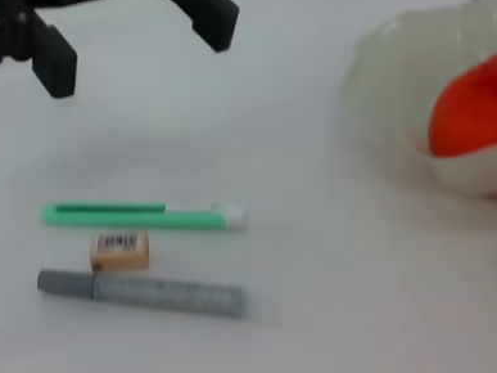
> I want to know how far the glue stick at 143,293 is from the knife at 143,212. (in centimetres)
I'd say 7.8 centimetres.
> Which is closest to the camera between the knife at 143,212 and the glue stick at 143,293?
The closer one is the glue stick.
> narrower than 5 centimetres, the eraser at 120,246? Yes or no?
Yes.
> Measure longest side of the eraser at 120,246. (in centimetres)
3.2 centimetres, roughly.
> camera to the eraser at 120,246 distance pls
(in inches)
17.1 inches from the camera.
